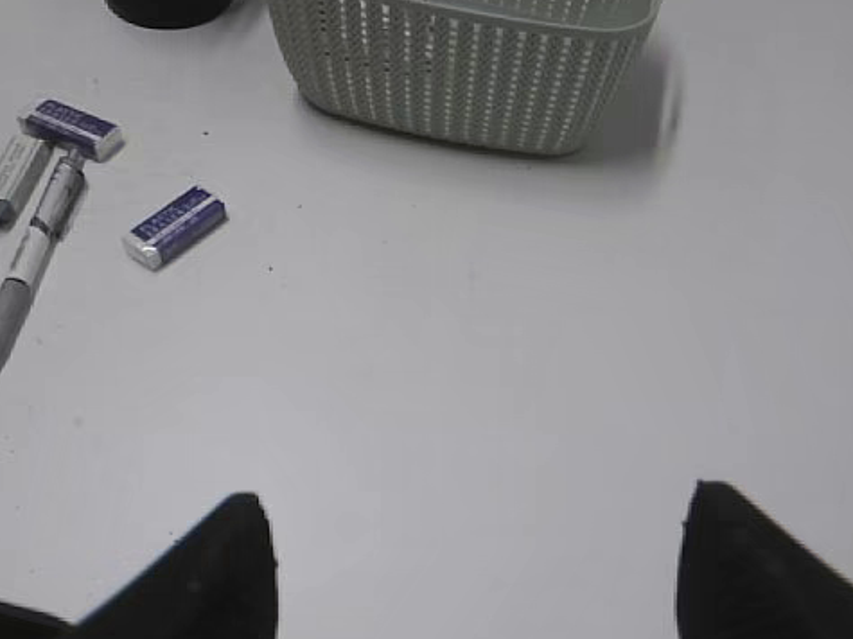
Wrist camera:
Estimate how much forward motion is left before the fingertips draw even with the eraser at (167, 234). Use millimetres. About 318 millimetres.
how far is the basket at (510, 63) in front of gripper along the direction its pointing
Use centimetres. About 36.3 centimetres.
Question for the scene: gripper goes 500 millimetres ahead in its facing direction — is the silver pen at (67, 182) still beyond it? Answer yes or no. No.
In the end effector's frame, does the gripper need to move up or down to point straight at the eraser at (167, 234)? Down.
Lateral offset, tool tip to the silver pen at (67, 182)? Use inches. Left: 7.9 inches.
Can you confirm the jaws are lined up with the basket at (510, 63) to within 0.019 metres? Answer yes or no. No.
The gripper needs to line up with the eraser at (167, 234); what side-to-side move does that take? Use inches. Left: 5.7 inches.
